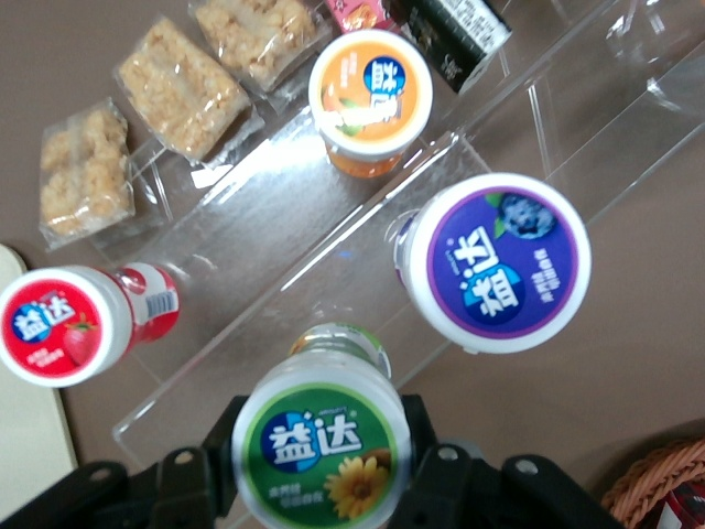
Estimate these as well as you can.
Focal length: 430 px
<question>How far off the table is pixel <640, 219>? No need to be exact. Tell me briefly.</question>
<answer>Its height is 0.00 m.</answer>
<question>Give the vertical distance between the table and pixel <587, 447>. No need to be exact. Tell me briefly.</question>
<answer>Its height is 0.00 m.</answer>
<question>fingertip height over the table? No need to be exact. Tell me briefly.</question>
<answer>The drop is 0.20 m.</answer>
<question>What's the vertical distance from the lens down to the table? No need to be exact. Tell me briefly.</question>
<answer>The camera is at 0.36 m.</answer>
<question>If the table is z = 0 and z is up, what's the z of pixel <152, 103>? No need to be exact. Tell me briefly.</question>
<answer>Its height is 0.03 m.</answer>
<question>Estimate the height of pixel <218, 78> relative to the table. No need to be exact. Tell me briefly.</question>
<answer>It's 0.05 m up.</answer>
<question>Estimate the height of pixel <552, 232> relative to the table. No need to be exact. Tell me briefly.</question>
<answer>It's 0.23 m up.</answer>
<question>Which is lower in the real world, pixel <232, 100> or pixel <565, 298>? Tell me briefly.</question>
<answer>It's pixel <232, 100>.</answer>
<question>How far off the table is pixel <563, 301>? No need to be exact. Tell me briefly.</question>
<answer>Its height is 0.23 m.</answer>
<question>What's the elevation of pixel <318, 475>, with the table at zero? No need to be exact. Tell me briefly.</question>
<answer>It's 0.24 m up.</answer>
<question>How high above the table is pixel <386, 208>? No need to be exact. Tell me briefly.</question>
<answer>Its height is 0.14 m.</answer>
